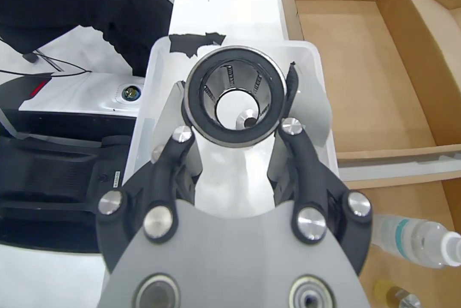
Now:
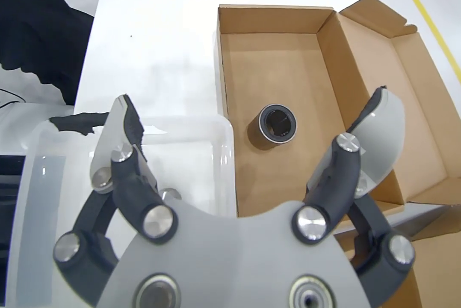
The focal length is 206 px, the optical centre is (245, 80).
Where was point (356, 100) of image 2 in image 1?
[424, 56]
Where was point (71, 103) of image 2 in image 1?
[138, 74]
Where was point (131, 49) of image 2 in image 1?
[208, 10]
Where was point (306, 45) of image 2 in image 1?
[367, 10]
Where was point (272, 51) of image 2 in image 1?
[334, 15]
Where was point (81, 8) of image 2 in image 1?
hidden
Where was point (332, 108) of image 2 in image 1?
[397, 66]
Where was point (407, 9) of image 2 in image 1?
hidden
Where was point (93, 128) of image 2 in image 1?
[199, 49]
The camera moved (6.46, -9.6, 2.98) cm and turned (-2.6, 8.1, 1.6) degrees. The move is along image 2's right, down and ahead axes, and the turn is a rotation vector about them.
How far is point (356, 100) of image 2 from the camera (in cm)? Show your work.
In image 1: (424, 56)
Lens distortion: too large to triangulate
Depth by eye: about 31.6 cm
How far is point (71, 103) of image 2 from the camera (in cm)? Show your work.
In image 1: (138, 74)
Lens distortion: too large to triangulate
Depth by eye: about 55.0 cm
